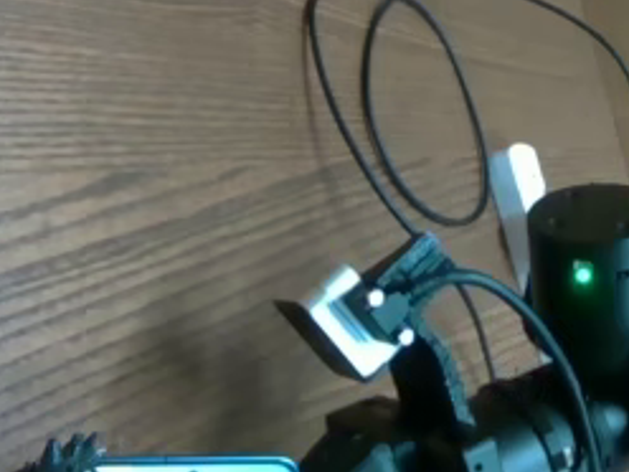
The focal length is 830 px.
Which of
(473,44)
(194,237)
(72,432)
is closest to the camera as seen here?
(72,432)

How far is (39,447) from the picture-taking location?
1.043 feet

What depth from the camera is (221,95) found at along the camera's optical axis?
1.428 ft

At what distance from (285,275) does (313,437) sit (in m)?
0.08

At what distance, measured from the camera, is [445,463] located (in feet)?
0.94

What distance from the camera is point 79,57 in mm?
373

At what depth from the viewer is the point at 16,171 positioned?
337 mm

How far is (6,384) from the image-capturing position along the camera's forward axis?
315mm

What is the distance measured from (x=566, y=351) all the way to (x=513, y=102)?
454 mm

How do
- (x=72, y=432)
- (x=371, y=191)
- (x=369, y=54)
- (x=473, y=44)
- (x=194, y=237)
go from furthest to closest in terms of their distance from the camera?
(x=473, y=44) → (x=369, y=54) → (x=371, y=191) → (x=194, y=237) → (x=72, y=432)

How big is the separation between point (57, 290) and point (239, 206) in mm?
111

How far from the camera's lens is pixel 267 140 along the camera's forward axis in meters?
0.46

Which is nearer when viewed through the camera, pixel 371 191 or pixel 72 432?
pixel 72 432

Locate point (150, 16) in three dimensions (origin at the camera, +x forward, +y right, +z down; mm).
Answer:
(409, -74, -103)

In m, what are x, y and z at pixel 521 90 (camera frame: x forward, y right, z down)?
(0.758, 0.195, -0.138)

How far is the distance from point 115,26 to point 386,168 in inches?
8.02

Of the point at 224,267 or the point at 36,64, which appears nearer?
the point at 36,64

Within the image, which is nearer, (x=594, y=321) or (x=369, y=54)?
(x=594, y=321)

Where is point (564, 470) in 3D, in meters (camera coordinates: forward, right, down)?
(0.310, 0.096, 0.091)

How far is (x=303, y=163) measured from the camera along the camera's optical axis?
0.47 metres

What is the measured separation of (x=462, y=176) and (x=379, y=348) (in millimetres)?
340

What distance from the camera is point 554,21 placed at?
88.6 centimetres

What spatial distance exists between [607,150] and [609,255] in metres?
0.68
